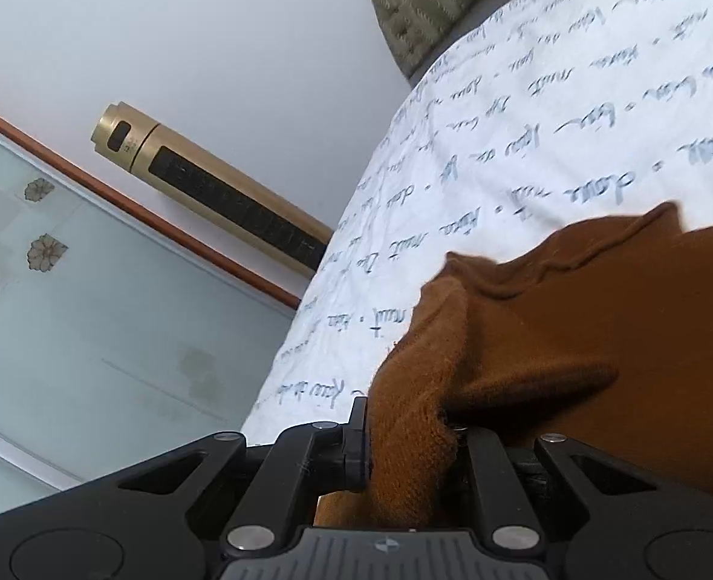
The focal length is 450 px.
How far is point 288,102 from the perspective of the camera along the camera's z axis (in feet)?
3.391

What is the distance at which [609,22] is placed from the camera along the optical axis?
271 mm

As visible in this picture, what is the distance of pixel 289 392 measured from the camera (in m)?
0.409

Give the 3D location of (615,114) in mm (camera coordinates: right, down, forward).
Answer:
(158, -110, 232)

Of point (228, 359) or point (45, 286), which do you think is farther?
point (228, 359)

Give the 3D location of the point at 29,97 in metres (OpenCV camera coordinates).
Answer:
(-0.957, -0.556, 0.968)

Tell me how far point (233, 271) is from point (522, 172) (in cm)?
111.4

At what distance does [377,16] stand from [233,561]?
1.060 m

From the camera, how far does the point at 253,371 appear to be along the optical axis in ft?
3.636

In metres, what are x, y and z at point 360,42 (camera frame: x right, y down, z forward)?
(0.001, -0.574, 0.942)

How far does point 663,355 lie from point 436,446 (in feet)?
0.348

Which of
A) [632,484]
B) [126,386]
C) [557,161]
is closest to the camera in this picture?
[632,484]

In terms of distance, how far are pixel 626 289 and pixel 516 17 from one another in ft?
1.256

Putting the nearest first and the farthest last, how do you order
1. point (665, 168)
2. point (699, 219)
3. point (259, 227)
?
point (699, 219) < point (665, 168) < point (259, 227)

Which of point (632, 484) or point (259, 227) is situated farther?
point (259, 227)

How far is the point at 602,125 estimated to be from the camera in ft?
0.787

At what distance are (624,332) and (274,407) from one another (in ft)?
1.105

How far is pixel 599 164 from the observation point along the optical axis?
22.7cm

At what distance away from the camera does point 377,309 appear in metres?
0.355

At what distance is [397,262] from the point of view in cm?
36.5

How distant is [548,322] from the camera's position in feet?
0.655

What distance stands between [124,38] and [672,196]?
47.46 inches

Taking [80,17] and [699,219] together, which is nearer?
[699,219]
